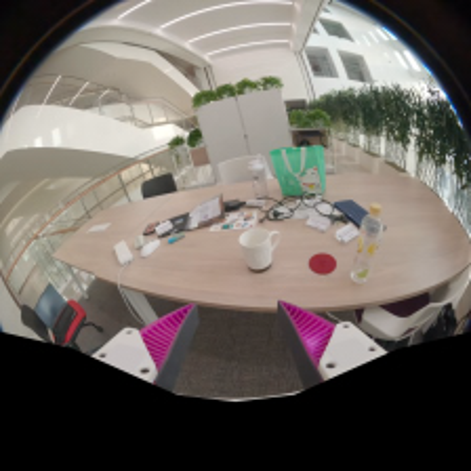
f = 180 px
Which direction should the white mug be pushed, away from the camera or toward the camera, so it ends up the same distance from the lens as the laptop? Away from the camera
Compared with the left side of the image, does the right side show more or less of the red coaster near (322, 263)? More
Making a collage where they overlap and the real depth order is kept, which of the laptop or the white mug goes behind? The laptop
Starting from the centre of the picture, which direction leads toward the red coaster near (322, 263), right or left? Right
